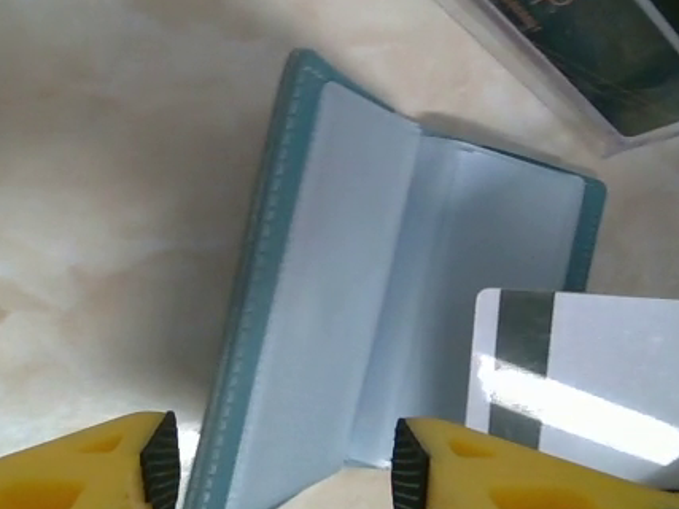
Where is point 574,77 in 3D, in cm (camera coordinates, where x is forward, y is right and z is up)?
(19.7, 7.3, 5.5)

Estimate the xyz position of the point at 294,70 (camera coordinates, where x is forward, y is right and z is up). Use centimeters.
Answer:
(11.7, -0.8, 3.5)

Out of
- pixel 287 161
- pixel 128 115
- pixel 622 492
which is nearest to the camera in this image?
pixel 622 492

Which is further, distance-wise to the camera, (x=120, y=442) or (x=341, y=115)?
(x=341, y=115)

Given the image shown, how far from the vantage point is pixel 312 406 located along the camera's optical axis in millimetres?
153

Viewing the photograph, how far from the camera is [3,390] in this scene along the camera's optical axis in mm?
141

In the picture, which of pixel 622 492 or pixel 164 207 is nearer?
pixel 622 492

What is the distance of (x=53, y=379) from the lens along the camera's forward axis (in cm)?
14.7

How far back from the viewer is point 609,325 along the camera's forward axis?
15.3cm

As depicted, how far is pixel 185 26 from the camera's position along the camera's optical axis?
14.6cm

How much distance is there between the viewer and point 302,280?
134 mm

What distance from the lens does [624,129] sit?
21.5 cm

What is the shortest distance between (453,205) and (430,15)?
0.183ft

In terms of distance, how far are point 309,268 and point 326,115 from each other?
0.032 metres

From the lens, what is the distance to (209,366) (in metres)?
0.167

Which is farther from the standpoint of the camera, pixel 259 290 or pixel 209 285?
pixel 209 285

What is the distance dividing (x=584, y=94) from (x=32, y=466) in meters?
0.190

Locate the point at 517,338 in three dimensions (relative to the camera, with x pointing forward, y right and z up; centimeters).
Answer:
(15.7, 4.3, -2.0)

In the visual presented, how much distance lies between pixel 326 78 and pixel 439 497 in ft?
0.264

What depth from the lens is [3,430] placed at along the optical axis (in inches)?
5.63

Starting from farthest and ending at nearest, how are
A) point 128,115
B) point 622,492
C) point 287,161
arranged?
point 128,115 > point 287,161 > point 622,492

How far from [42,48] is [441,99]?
0.112m

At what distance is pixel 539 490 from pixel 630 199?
19.0 cm
